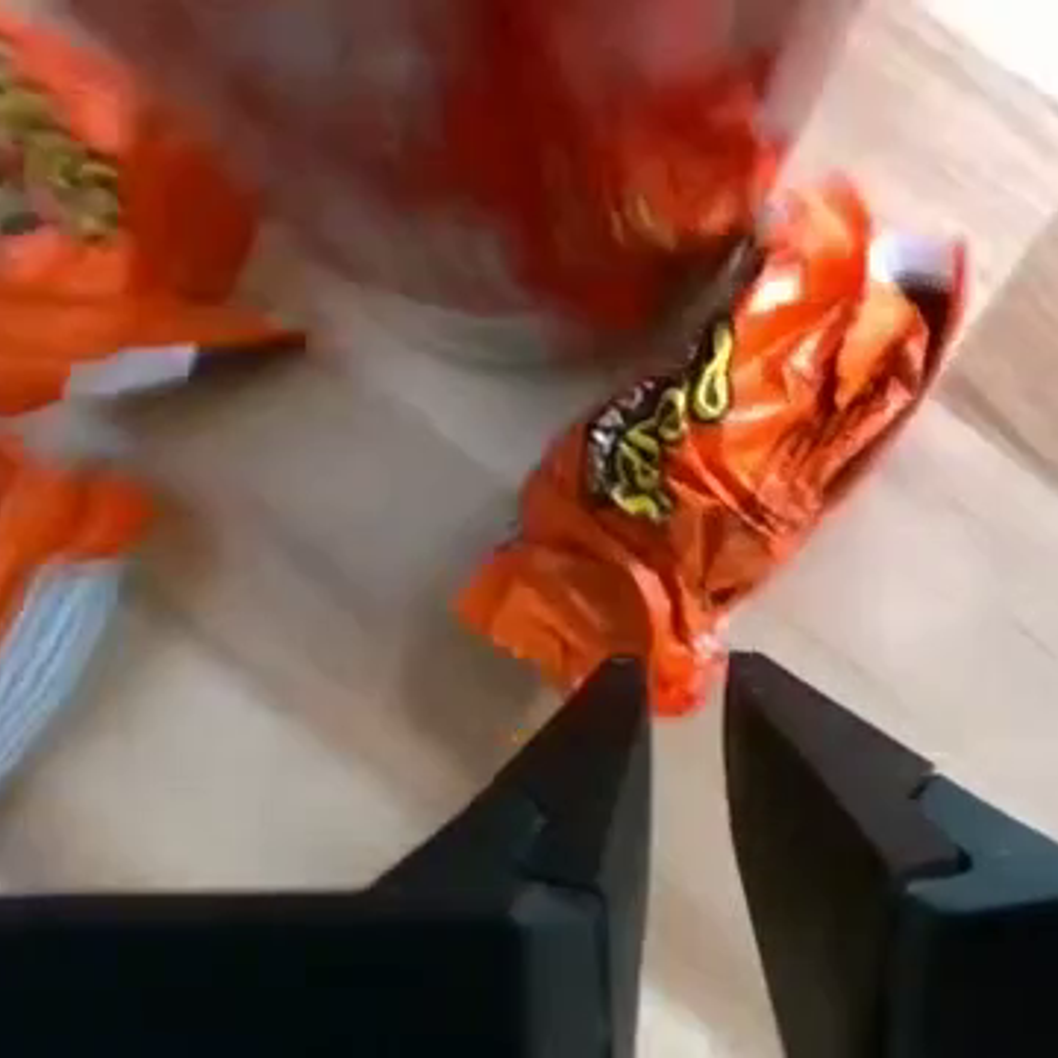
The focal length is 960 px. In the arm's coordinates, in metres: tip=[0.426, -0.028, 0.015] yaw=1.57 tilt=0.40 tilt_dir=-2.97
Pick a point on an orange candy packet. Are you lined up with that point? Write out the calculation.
Orange candy packet: at (712, 448)
Where the gripper would land: (696, 670)
Error right in the image ≈ 0.001 m
Error up in the image ≈ 0.026 m
Image right, in the arm's axes = (cos(yaw), sin(yaw)) = (cos(1.57), sin(1.57)) = (0.001, 1.000)
Image up, in the arm's axes = (-sin(yaw), cos(yaw)) = (-1.000, 0.001)
Move = error right · image right + error up · image up = 0.001 · (0.001, 1.000) + 0.026 · (-1.000, 0.001) = (-0.026, 0.001) m
Target = tip + move = (0.426, -0.028) + (-0.026, 0.001) = (0.400, -0.027) m
Length of the move = √((-0.026)² + 0.001²) = 0.026 m
Lined up (within 0.02 m)? 0.026 ≥ 0.02, so no
